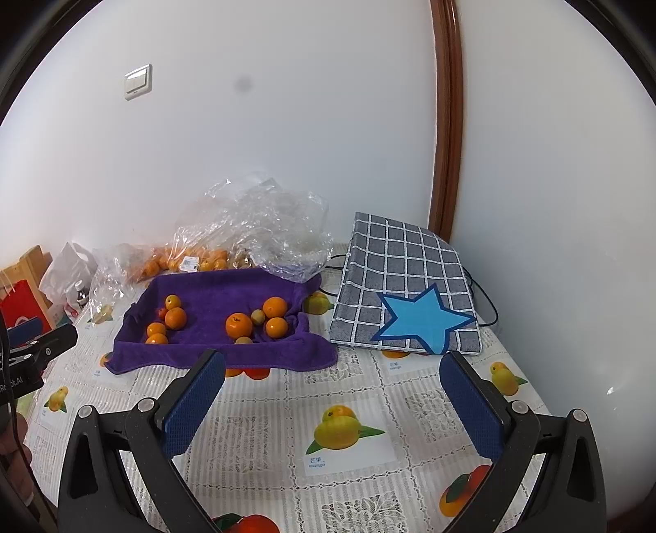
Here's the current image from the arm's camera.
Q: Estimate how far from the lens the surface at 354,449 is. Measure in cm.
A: roughly 23.2 cm
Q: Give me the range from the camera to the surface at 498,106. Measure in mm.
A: roughly 352 mm
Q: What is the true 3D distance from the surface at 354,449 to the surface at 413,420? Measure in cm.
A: roughly 7.8 cm
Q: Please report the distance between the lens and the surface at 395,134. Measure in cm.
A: roughly 55.1 cm
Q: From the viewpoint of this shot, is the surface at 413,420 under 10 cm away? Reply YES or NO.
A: NO
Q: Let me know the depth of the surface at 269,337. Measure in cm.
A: roughly 36.9 cm
